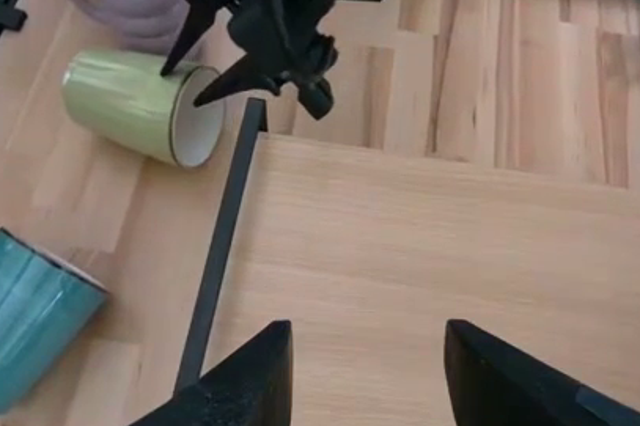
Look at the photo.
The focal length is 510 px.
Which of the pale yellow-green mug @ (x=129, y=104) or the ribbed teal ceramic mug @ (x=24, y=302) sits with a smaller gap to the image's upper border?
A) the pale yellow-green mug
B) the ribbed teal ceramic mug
A

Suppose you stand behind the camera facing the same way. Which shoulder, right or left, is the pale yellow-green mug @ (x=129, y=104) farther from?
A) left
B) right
B

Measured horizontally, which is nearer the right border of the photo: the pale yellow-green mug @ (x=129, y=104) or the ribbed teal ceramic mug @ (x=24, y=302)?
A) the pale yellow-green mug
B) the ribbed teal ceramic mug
A

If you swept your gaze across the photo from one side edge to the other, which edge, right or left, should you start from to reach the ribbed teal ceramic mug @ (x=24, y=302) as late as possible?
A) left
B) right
B

